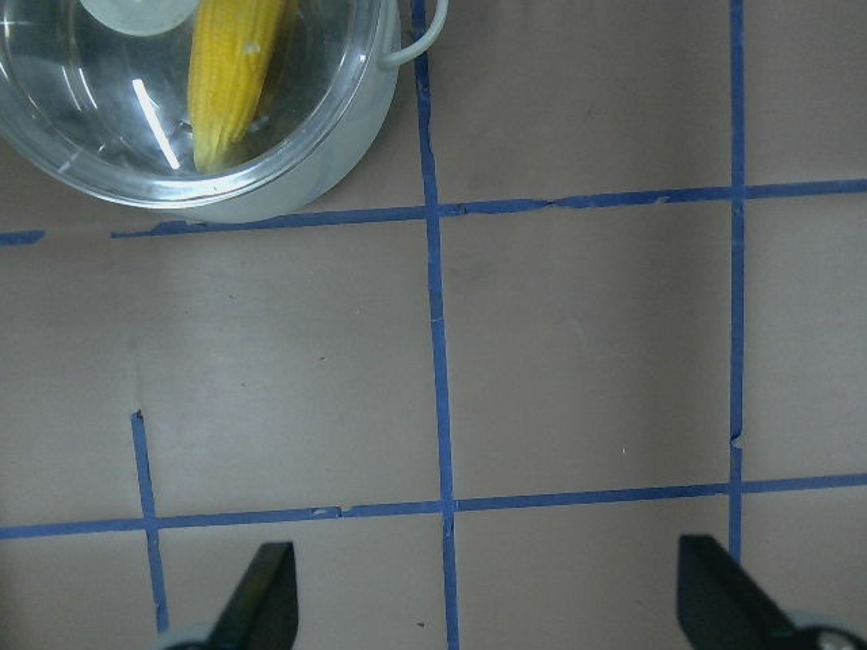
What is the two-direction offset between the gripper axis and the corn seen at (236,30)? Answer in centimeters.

13.1 to the left / 20.7 up

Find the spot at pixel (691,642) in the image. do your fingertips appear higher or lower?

Higher.

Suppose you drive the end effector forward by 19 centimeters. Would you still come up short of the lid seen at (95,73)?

Yes.

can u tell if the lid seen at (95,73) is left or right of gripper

left

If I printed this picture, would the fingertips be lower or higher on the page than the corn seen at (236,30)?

Lower.

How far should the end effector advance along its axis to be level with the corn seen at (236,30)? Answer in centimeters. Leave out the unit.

23.5

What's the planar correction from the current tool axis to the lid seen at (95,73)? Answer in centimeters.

22.0 to the left / 18.5 up

